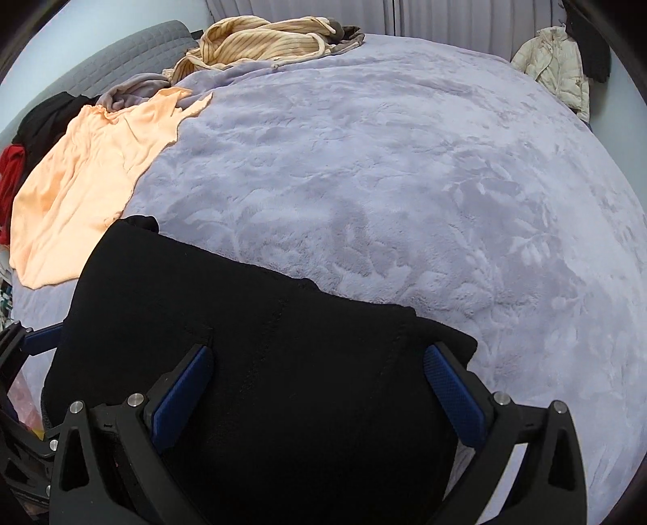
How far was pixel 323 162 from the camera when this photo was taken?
0.226m

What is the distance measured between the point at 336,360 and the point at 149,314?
0.365 feet

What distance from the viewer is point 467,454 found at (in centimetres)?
8.4

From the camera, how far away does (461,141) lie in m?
0.218

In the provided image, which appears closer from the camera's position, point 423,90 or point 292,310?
point 292,310

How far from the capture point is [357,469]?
0.078 meters

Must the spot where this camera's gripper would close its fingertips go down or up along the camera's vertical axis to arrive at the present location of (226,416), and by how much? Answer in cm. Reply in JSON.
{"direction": "down", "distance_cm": 2.7}

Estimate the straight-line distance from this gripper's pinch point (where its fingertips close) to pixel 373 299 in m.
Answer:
0.041

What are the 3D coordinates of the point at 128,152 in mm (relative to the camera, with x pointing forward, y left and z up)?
(364, 396, 260)

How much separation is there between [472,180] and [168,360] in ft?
0.886

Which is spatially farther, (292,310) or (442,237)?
(442,237)

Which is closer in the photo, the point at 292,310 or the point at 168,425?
the point at 168,425

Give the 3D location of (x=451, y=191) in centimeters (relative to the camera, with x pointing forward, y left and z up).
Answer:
(18.1, -11.4, 7.1)

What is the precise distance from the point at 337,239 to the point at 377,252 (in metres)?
0.030

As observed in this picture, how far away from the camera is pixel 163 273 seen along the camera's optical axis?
13.9cm

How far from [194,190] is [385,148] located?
0.207 meters

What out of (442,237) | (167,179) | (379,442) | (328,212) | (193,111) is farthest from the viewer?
(193,111)

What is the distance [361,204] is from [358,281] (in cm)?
7.0

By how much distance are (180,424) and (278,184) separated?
20.3 cm

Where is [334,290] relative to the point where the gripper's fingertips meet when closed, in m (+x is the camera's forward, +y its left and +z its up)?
(0.022, -0.010, 0.027)

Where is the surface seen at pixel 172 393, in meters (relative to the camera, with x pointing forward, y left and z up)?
(0.072, 0.053, -0.043)

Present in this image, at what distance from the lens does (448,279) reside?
138 millimetres

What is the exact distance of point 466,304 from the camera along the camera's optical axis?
0.127m

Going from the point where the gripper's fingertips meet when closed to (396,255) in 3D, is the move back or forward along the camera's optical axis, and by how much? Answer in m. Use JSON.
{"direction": "forward", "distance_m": 0.027}

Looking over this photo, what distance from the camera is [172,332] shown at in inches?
4.68

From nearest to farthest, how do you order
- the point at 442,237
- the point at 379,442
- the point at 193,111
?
the point at 379,442, the point at 442,237, the point at 193,111

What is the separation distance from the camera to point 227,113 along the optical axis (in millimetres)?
346
